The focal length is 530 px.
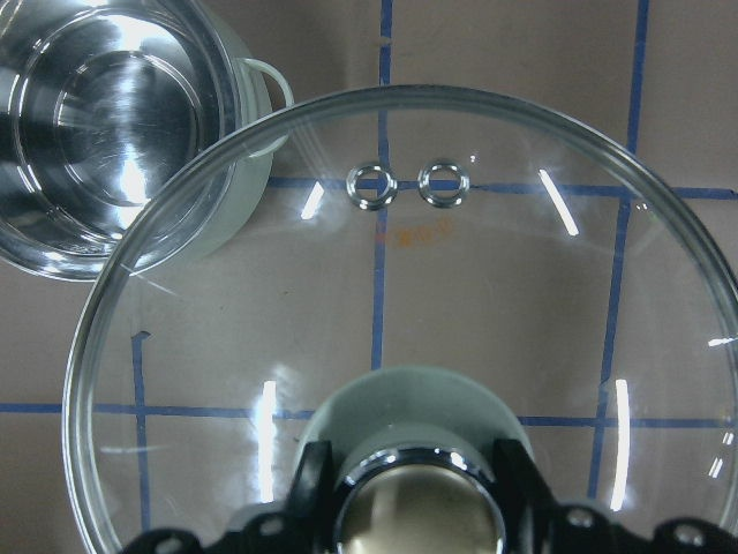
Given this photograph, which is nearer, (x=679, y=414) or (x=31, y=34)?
(x=31, y=34)

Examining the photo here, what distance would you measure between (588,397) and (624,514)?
13.6 cm

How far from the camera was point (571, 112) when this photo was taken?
503mm

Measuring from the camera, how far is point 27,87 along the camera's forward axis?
445mm

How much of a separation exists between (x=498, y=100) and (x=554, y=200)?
1.161ft

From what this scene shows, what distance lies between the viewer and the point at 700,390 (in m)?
0.537

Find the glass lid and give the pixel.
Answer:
(462, 266)

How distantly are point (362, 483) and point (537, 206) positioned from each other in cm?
44.7

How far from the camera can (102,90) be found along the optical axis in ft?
1.507

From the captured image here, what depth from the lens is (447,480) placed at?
114mm

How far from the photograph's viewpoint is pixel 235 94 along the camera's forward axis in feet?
1.249

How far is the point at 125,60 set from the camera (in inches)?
17.84

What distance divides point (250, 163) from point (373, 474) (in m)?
0.337

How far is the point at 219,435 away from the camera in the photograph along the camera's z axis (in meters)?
0.556

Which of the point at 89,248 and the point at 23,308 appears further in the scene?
the point at 23,308

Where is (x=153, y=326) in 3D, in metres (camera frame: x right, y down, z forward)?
(-0.224, 0.053, 0.538)

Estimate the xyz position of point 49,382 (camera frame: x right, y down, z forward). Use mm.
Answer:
(-338, 113, 549)

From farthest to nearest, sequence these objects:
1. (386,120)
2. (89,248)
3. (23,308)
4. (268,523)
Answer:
(23,308) → (386,120) → (89,248) → (268,523)
